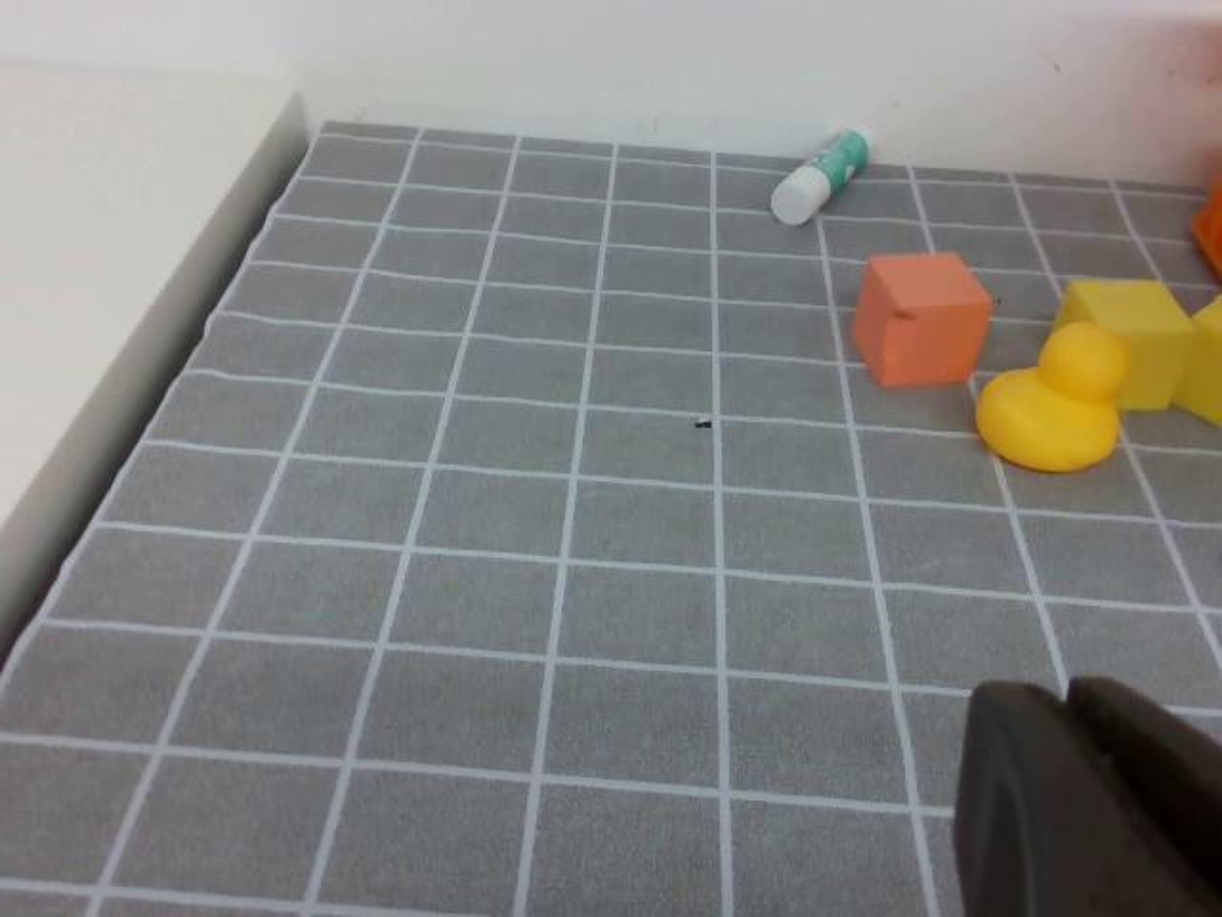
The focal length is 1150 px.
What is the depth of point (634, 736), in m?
0.317
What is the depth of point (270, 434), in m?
0.411
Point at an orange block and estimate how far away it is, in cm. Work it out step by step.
Pixel: (923, 306)
Edges: (853, 323), (989, 316)
Size in the image = sqrt((989 - 853)^2 + (323 - 316)^2) = 136 px
True size ≈ 5.2 cm
Depth = focal length * true size / size in the image = 1150 * 5.2 / 136 = 44.0 cm
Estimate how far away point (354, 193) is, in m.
0.547
